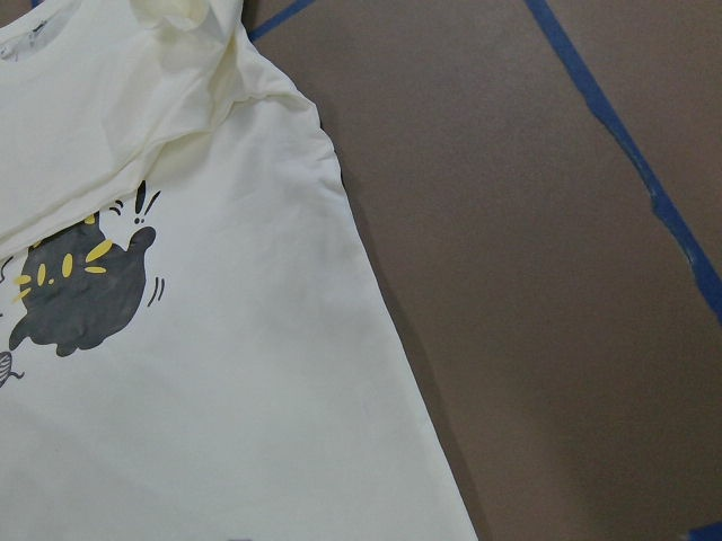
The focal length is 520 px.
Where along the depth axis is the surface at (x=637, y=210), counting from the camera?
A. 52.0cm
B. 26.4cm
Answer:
B.
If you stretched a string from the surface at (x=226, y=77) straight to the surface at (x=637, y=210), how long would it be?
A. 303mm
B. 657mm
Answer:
A.
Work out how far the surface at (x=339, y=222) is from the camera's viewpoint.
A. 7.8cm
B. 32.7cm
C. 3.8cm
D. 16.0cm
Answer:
B.
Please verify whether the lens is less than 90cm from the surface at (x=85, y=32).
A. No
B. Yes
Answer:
B.
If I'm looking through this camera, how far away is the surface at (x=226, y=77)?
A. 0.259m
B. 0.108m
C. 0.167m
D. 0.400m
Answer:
D.
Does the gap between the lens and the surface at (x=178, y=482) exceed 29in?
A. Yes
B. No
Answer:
B.
